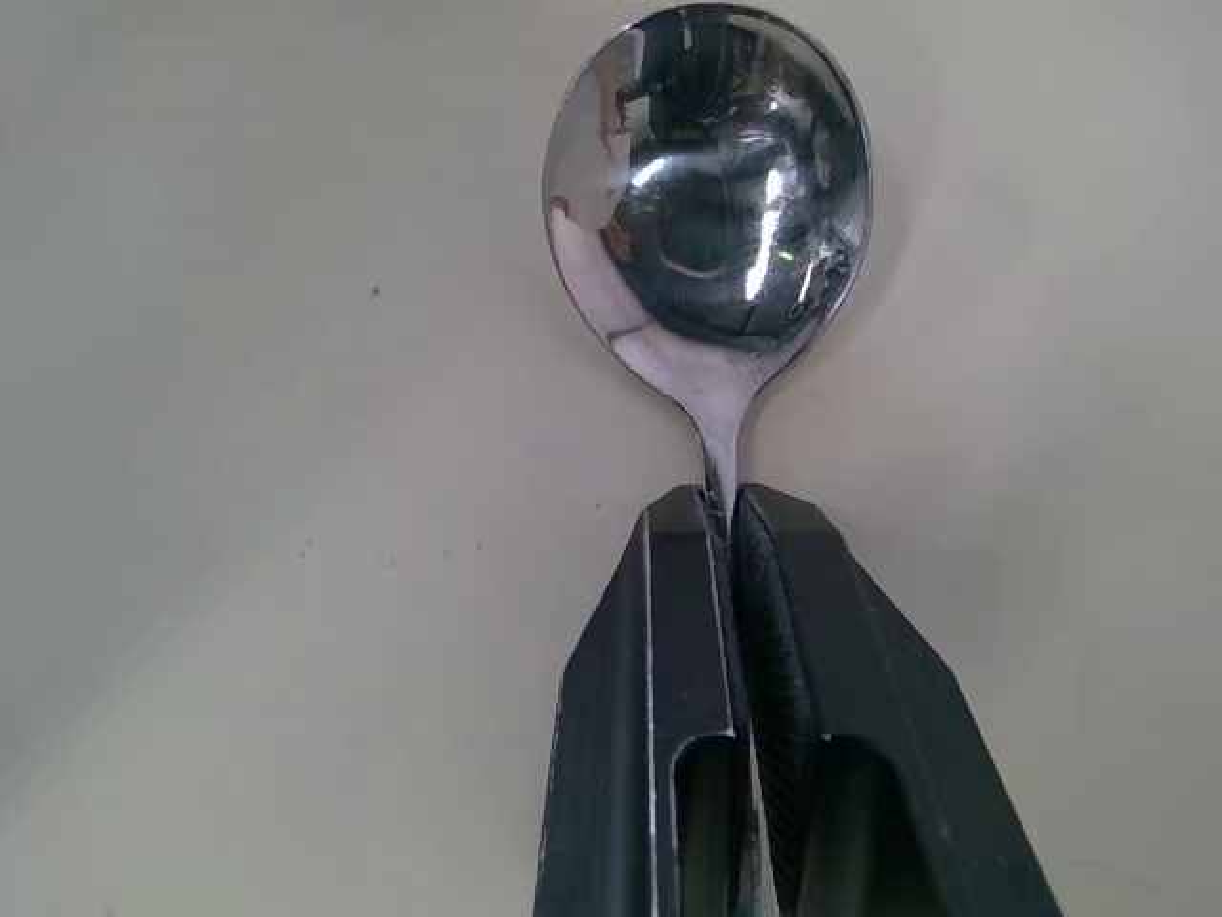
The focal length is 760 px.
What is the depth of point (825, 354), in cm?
10.6
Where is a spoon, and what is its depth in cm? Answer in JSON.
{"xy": [707, 172], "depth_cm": 9.8}
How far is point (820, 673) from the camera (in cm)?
6.2
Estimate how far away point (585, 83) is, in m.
0.100
